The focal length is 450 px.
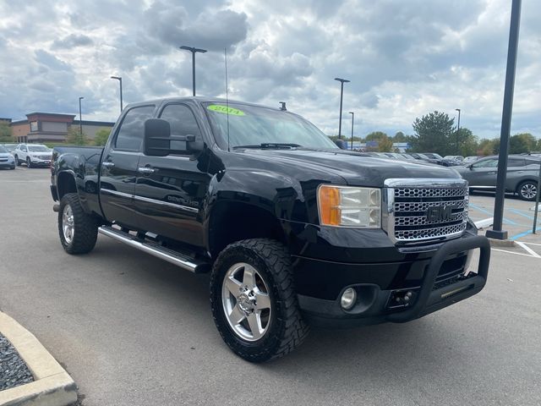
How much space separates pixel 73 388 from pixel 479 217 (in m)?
10.5

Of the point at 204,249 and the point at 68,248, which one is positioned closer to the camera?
the point at 204,249

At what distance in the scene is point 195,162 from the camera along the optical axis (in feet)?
12.8

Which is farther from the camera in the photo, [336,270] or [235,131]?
[235,131]

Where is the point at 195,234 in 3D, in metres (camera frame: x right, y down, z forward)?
(-0.65, 0.28, 3.89)

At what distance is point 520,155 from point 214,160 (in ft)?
54.8

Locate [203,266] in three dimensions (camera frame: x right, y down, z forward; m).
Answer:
(-0.57, 0.54, 3.84)

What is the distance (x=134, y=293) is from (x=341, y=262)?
2.76 meters

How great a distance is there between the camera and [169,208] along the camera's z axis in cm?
416

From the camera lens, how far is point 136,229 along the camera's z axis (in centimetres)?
496

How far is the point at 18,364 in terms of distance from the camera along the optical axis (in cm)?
289

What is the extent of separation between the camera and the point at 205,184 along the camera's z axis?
12.3 feet

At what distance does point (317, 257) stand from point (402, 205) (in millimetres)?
679

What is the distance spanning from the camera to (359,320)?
2.90m

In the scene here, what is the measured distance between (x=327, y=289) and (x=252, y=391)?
32.2 inches

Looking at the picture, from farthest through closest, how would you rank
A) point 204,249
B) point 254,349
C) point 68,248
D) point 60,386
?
point 68,248, point 204,249, point 254,349, point 60,386

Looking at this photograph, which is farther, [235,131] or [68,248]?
[68,248]

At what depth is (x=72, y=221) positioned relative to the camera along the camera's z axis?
6.07 m

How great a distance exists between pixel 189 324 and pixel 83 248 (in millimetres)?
2849

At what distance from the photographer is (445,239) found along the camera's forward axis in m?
3.26

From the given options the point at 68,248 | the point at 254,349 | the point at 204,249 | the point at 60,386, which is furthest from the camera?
the point at 68,248

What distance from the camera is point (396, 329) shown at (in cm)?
398

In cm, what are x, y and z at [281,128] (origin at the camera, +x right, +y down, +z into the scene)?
(11, -77, 465)
